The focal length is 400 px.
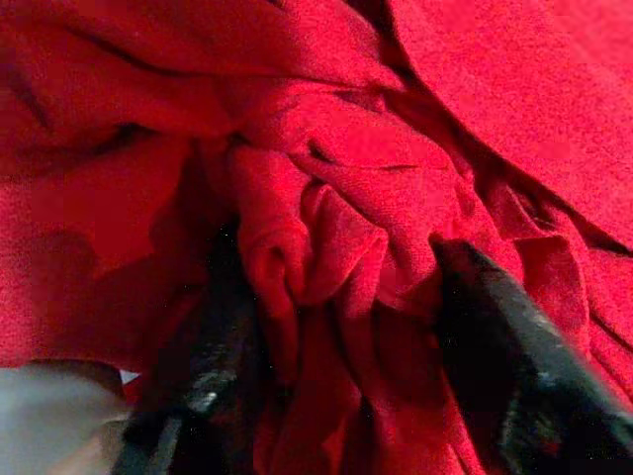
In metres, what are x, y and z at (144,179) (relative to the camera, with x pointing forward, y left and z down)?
(0.086, 0.037, -0.011)

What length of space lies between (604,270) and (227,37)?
0.109 metres

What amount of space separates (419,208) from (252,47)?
0.044 meters

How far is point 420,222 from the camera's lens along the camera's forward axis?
0.079 m

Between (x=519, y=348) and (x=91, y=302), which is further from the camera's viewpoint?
(x=91, y=302)

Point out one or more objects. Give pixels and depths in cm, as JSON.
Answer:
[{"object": "red garment", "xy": [326, 198], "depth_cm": 7.6}]

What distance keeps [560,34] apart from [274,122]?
0.248 ft

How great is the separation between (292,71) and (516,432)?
2.78 inches

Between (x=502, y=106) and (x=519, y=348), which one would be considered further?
(x=502, y=106)

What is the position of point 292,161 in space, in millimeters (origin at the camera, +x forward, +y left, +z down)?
(77, 5, -13)

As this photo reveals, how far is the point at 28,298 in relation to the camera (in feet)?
0.280

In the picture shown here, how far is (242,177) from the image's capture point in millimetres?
74

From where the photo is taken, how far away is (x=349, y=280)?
0.074 meters

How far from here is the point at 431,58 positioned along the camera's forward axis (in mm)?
86

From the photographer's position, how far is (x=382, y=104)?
86 millimetres

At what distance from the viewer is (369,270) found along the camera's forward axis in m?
0.074

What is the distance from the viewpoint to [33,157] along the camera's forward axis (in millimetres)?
82
